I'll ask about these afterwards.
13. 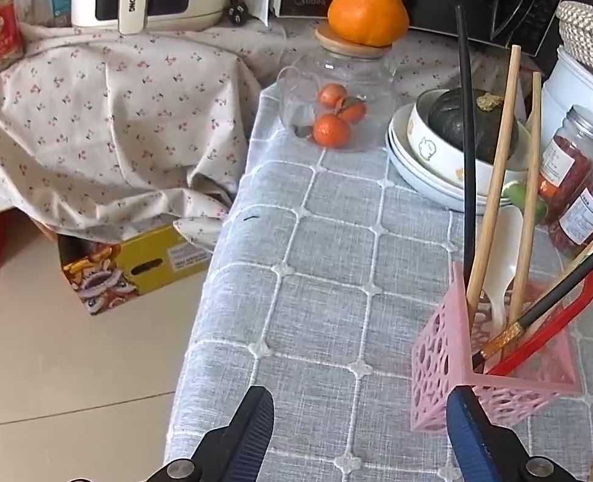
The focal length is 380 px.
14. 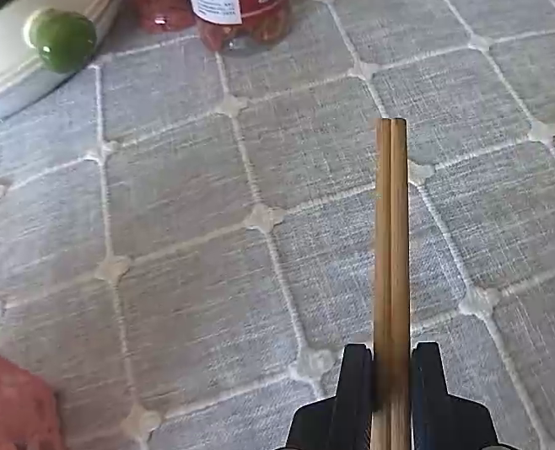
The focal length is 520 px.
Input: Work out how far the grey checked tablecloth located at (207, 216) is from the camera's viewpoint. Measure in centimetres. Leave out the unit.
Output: 23.6
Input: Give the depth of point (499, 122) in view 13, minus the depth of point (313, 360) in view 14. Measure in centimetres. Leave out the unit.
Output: 13.7
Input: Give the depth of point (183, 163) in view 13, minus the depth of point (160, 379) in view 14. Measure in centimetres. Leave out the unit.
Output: 34.2
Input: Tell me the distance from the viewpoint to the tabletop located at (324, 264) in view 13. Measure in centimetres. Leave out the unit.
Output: 31.6
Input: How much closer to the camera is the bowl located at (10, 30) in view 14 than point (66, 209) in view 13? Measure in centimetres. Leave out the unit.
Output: 24.3
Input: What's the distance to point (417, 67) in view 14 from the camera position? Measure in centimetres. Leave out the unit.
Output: 26.7
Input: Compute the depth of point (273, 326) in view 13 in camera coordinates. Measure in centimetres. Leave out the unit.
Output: 27.5
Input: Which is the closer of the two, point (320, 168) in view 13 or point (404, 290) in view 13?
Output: point (404, 290) in view 13
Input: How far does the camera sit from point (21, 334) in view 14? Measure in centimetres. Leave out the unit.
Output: 21.8
